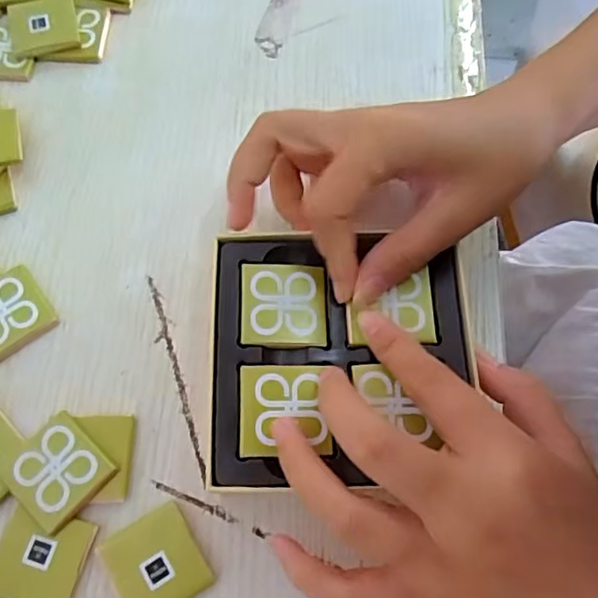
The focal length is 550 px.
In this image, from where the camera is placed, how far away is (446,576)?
0.608 ft

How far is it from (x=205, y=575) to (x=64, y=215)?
0.592ft

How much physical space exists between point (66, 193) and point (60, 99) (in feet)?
0.199

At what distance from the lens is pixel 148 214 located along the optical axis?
10.73 inches

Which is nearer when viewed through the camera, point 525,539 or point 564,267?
point 525,539

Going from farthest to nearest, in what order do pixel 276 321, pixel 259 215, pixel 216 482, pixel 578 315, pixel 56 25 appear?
pixel 578 315 → pixel 56 25 → pixel 259 215 → pixel 276 321 → pixel 216 482

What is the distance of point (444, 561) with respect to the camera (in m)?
0.184

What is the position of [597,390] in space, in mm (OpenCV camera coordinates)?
(187, 57, 353)

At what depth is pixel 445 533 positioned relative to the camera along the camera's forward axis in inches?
7.12

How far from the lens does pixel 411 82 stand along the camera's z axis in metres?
0.313

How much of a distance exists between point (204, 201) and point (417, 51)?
0.154 meters

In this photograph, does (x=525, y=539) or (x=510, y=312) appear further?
(x=510, y=312)

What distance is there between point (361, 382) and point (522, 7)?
1.360 metres

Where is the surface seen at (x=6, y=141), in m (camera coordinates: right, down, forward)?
(-0.149, -0.080, 0.278)

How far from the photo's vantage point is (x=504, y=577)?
18.2 cm

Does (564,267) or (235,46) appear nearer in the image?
(235,46)

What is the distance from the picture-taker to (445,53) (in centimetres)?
31.7

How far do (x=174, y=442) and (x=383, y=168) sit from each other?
0.145 m

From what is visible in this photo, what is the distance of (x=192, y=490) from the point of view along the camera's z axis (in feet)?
0.768

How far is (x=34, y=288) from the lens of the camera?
0.259 m

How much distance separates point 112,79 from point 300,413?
0.214m

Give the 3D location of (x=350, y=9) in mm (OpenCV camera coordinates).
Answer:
(30, -169, 326)

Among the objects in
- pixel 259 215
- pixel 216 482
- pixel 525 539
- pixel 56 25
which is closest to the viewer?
pixel 525 539
